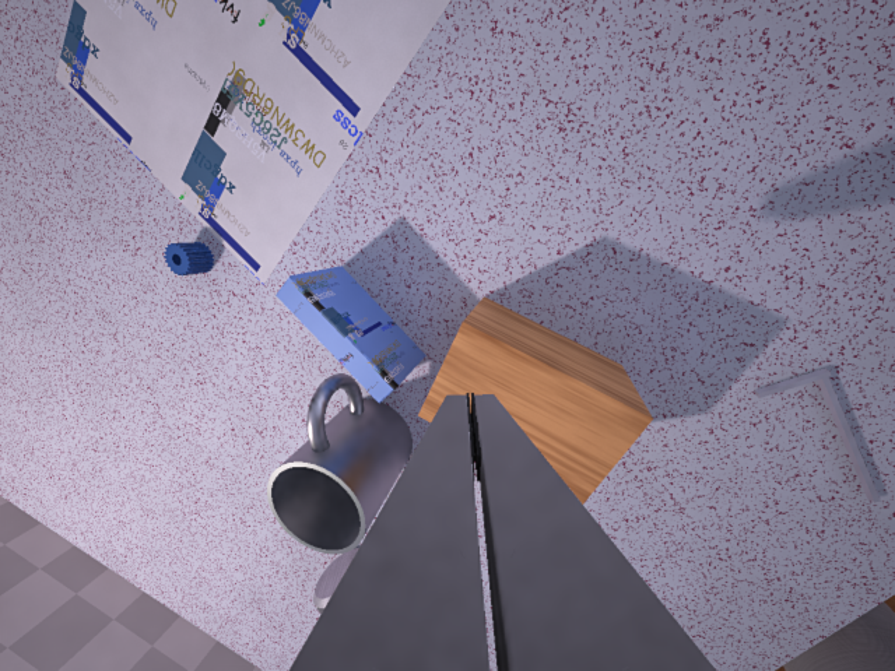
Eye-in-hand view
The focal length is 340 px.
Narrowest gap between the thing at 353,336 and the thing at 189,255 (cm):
9.8 cm
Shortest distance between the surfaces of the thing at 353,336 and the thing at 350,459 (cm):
1.9 cm
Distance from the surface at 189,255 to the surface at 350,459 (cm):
18.5 cm
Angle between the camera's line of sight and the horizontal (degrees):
67°
